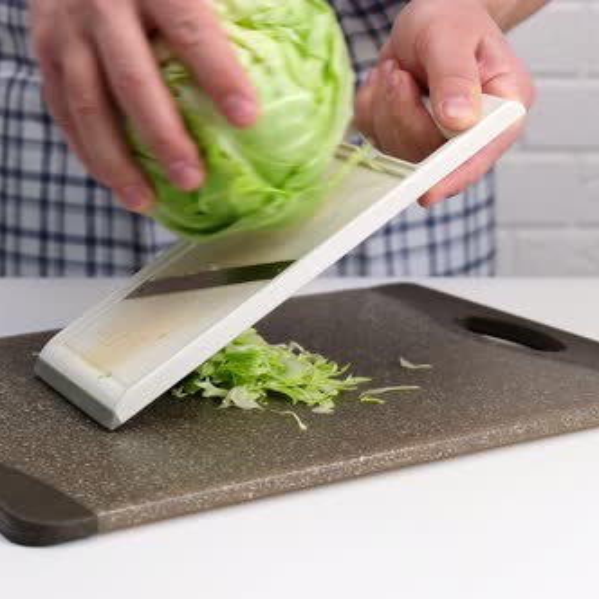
Could you check which is nearer to the camera, the cutting board handle hole or the mandoline slicer? The mandoline slicer is in front.
